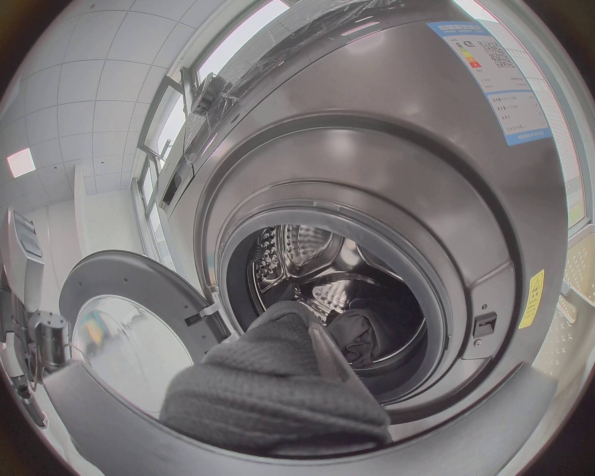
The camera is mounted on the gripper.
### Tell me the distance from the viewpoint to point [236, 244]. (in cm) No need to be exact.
About 20 centimeters.

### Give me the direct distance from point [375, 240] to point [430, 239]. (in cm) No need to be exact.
About 4 centimeters.

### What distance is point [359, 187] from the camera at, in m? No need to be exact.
About 0.11 meters.

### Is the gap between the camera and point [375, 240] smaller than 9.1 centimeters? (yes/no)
No.

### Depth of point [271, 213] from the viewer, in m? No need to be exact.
About 0.16 meters.

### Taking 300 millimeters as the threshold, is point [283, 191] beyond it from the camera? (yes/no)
No.

